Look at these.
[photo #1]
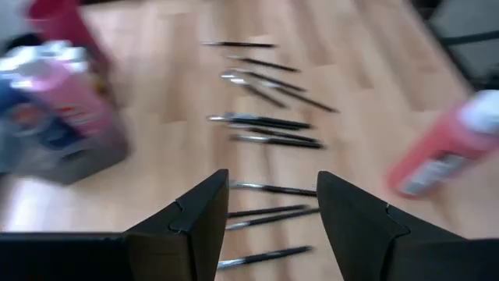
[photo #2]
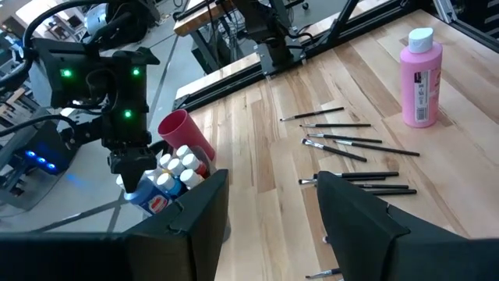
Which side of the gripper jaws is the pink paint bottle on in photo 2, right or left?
right
